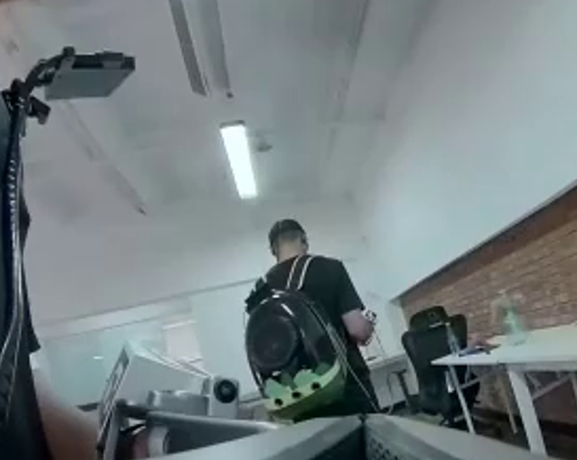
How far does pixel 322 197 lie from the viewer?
447.3cm

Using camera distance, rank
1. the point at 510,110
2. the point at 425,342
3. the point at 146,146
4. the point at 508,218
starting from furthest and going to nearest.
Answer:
the point at 146,146 > the point at 425,342 > the point at 508,218 > the point at 510,110

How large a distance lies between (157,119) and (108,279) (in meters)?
2.302

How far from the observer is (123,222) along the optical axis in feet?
14.342

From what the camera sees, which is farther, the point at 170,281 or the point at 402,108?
the point at 170,281

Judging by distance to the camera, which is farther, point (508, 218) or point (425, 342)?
point (425, 342)

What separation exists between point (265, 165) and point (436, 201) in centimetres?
201.4

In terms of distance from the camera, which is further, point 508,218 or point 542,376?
point 508,218

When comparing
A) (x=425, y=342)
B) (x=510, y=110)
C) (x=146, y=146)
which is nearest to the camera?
(x=510, y=110)

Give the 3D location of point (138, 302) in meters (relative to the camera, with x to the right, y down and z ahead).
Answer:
(-1.942, 0.886, 4.028)

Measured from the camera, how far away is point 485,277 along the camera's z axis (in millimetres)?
1981

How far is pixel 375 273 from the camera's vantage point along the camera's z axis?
4.018 metres

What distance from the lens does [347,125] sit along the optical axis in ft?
10.323

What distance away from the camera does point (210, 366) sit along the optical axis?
377.7cm

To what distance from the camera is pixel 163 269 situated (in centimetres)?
416.8

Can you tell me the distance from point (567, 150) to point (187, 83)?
2727mm

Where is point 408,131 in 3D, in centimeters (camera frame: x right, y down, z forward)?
(100.7, -87.6, 258.8)

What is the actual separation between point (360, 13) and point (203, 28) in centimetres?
107.8

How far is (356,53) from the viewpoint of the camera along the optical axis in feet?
7.651

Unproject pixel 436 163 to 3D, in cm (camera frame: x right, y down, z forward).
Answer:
(109.6, -53.0, 222.7)

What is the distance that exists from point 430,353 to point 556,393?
849 mm

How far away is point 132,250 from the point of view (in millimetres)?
4245

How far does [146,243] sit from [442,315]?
376.0 centimetres
